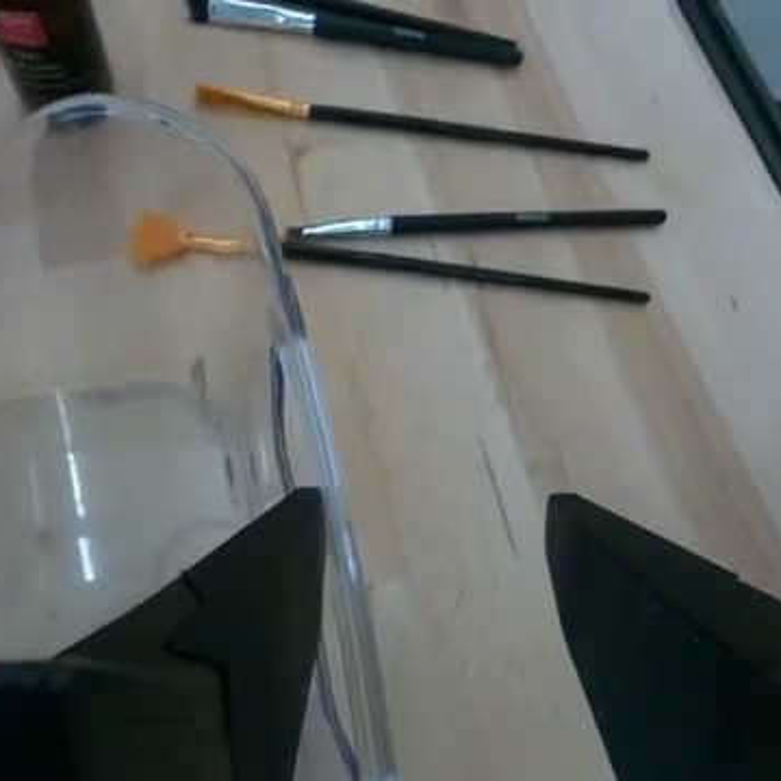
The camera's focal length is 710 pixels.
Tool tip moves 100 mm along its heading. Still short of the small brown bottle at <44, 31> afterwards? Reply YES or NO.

YES

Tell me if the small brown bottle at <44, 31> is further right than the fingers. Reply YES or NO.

NO

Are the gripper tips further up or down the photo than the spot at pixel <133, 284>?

down

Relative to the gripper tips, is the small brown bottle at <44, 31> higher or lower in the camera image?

higher

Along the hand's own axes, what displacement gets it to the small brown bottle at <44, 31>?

111 mm left, then 88 mm up, then 139 mm forward

